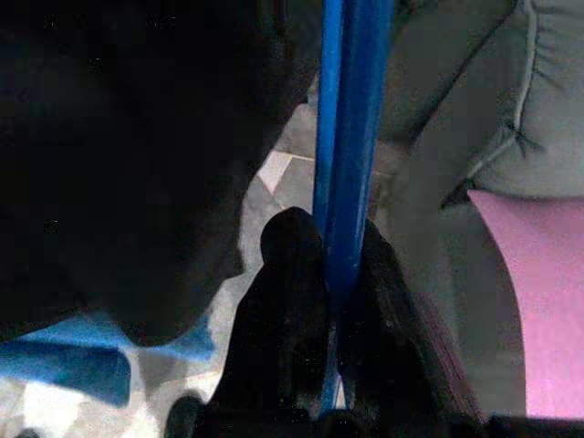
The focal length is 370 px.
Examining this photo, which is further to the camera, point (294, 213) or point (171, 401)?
point (171, 401)

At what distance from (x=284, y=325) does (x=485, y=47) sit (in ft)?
1.51

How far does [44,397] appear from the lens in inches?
24.86

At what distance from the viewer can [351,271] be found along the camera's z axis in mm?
71

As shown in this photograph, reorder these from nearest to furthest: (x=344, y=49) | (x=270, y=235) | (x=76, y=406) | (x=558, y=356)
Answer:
(x=344, y=49), (x=270, y=235), (x=558, y=356), (x=76, y=406)

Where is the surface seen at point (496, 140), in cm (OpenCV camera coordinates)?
(20.5, -7.5, 37.1)

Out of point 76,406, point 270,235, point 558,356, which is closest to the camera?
point 270,235

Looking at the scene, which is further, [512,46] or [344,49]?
[512,46]

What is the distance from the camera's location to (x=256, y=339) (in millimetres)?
61

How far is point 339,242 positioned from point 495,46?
42.3cm

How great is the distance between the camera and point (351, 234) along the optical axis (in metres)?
0.07

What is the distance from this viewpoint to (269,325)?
0.06 m

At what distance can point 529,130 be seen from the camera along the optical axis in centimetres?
33.1

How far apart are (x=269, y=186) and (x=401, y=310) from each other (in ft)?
2.47

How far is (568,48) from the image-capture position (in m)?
0.30

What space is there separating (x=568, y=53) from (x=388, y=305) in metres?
0.35

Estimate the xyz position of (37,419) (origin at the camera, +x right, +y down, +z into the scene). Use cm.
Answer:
(-42.0, 33.8, 62.1)

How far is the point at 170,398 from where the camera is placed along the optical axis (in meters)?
0.66

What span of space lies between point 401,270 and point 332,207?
0.81 inches

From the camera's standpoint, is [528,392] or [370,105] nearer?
[370,105]

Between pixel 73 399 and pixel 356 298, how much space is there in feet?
2.46

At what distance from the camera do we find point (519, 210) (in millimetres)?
348

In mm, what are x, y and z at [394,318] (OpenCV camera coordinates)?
(17, 17, 62)
